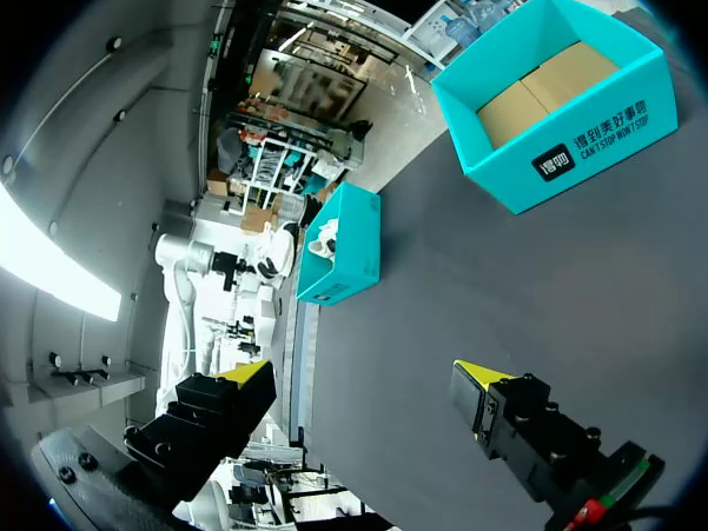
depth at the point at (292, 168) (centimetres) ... 370.9
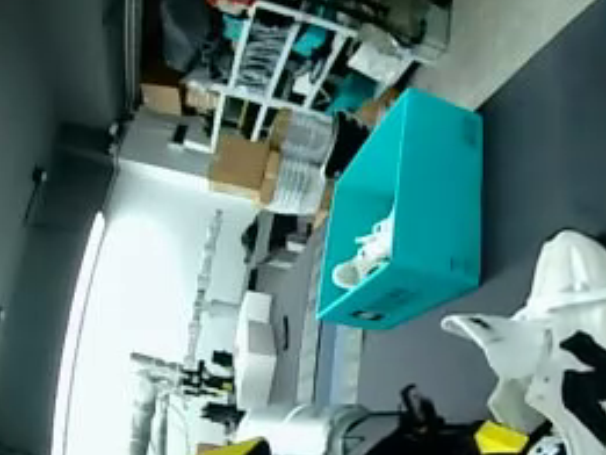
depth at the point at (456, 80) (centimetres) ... 294.3
